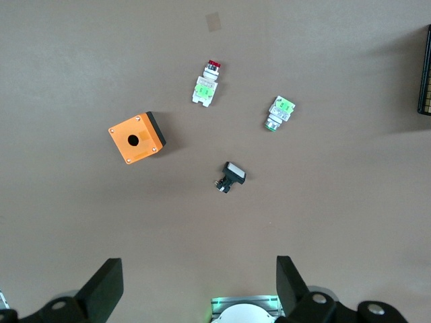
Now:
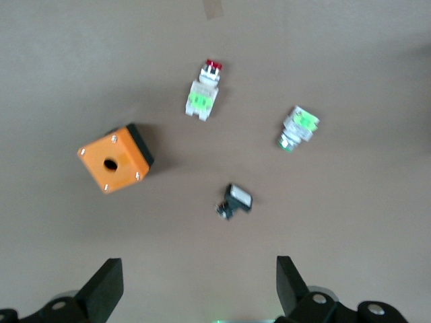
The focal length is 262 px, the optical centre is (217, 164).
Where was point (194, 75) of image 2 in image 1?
[199, 73]
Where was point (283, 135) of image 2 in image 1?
[269, 119]
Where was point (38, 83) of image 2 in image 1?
[79, 80]
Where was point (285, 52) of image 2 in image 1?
[268, 55]
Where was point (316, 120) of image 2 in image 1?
[293, 105]
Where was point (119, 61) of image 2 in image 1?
[142, 62]
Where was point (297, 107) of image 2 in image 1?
[278, 96]
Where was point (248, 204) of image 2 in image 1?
[242, 177]
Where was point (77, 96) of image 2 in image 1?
[108, 90]
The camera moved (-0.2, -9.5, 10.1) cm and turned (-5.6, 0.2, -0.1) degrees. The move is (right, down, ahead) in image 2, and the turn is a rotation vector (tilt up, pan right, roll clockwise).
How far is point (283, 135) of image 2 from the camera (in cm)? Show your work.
Match in image 1: (269, 119)
Lens distortion: small
Corrected for the turn = (269, 119) rotated by (5.6, -0.2, 0.1) degrees = (269, 92)
Parallax in y = 92 − 135 = -43 px
Pixels from centre = 92 − 164 = -72 px
Depth = (focal length × move down − pixels from centre × move ahead) / parallax = (262 × (-9.5) − (-72) × 10.1) / (-43) = (-2489 − (-727.2)) / (-43) = -1761.8 / (-43) = 41.0 cm
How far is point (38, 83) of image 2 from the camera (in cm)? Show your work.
Match in image 1: (79, 80)
Lens distortion: small
Corrected for the turn = (79, 80) rotated by (5.6, -0.2, 0.1) degrees = (73, 50)
Parallax in x = 73 − 38 = 35 px
Pixels from centre = 73 − 217 = -144 px
Depth = (focal length × move right − pixels from centre × move ahead) / parallax = (262 × (-0.2) − (-144) × 10.1) / 35 = (-52.4 − (-1454.4)) / 35 = 1402 / 35 = 40.1 cm
